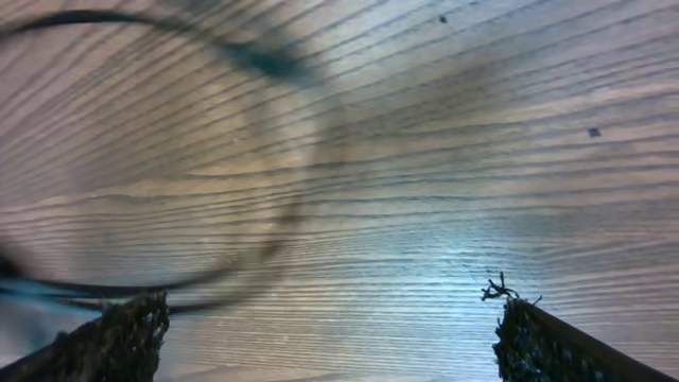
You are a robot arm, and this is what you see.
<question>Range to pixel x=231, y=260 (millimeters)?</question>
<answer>approx. 237 millimeters</answer>
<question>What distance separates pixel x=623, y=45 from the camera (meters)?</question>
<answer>approx. 0.137 meters</answer>
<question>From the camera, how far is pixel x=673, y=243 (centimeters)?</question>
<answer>approx. 15.6 centimeters</answer>
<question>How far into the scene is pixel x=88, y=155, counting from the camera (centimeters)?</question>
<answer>approx. 24.2 centimeters</answer>
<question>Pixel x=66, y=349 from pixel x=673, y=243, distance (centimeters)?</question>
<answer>approx. 22.4 centimeters</answer>
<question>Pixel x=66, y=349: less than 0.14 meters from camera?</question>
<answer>yes</answer>
